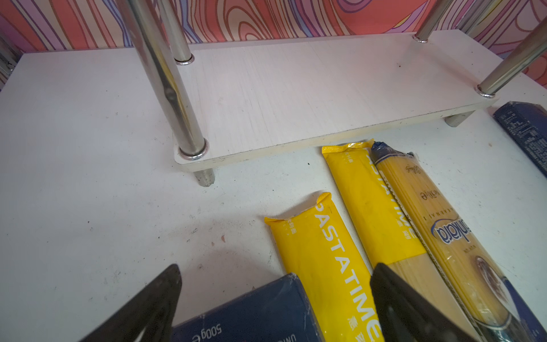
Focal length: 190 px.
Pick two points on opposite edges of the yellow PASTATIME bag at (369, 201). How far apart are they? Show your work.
Real size ≈ 5.9 cm
Edges: (348, 212), (390, 192)
Size in pixels = √((390 − 348)² + (212 − 192)²) = 47 px
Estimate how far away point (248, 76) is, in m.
0.278
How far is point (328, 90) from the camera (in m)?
0.280
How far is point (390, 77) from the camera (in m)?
0.312
